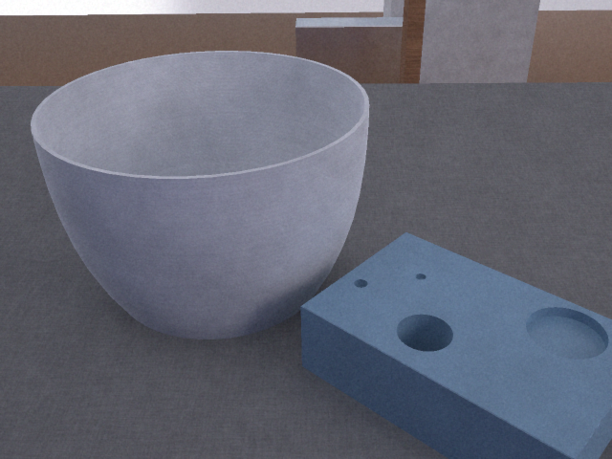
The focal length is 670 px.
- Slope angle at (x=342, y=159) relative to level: 89 degrees
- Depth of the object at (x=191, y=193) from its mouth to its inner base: 14cm
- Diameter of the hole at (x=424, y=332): 3cm
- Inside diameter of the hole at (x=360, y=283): 1cm
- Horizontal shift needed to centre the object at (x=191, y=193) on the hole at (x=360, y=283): 14cm
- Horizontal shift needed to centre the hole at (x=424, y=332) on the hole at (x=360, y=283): 6cm
